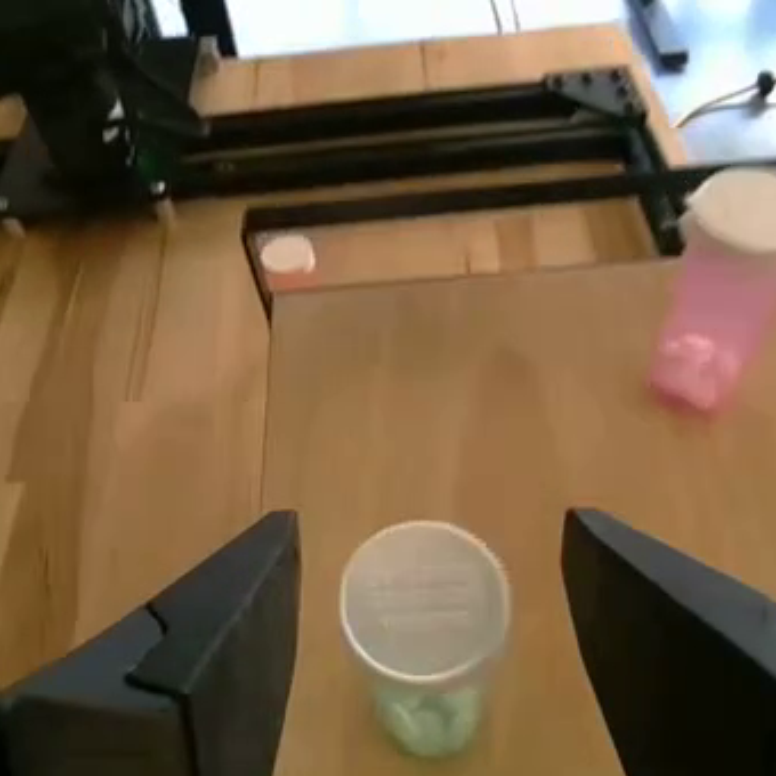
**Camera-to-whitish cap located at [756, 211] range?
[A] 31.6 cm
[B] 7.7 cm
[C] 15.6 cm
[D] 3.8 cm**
[C]

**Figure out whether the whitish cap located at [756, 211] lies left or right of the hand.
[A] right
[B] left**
[A]

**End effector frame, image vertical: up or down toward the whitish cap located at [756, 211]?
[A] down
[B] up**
[B]

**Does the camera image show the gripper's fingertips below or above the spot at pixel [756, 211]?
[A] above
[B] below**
[B]

